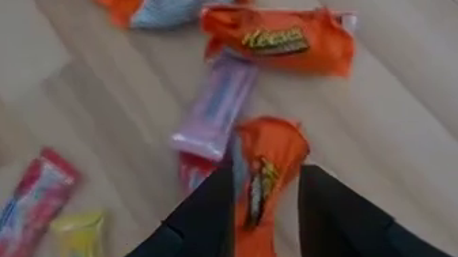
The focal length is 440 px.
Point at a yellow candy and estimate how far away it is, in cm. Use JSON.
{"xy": [78, 227], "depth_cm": 19.3}
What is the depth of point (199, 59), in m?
0.224
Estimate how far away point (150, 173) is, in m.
0.208
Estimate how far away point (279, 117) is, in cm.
21.4
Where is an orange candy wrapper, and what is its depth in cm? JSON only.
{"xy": [288, 40], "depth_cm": 20.2}
